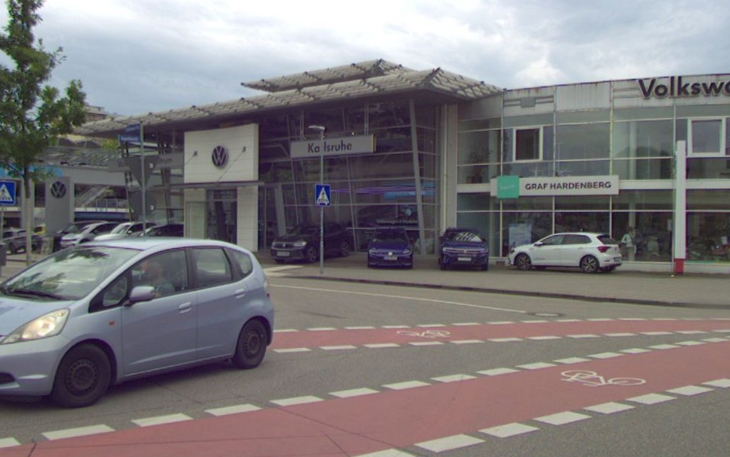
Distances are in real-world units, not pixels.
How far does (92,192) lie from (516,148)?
163ft

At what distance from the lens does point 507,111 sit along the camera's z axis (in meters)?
32.7

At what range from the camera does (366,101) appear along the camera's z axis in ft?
109

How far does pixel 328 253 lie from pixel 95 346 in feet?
86.5

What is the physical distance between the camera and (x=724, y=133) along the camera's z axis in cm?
2977

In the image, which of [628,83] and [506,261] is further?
[506,261]

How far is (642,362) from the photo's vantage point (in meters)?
9.48

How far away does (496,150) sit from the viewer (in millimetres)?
34070

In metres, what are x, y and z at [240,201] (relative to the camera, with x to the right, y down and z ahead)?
(-6.27, -1.29, 36.95)

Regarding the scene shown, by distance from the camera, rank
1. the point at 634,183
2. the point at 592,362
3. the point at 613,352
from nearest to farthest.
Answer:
the point at 592,362
the point at 613,352
the point at 634,183

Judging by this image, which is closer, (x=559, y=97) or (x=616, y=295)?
(x=616, y=295)

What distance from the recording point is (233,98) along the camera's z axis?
114ft

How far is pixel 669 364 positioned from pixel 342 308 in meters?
7.43

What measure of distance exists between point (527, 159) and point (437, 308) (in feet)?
58.4

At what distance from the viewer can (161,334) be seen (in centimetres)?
720

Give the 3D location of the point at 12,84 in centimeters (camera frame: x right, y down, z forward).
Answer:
(-686, -271, 1382)

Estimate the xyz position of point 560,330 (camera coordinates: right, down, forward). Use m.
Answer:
(3.09, 1.58, 12.47)

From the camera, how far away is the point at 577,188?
102ft

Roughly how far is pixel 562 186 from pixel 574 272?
509 centimetres

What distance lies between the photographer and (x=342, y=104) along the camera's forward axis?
3437 centimetres

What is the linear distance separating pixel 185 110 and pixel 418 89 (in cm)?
1309

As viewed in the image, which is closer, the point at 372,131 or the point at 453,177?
the point at 453,177

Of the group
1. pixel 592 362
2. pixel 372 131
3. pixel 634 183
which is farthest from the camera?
pixel 372 131
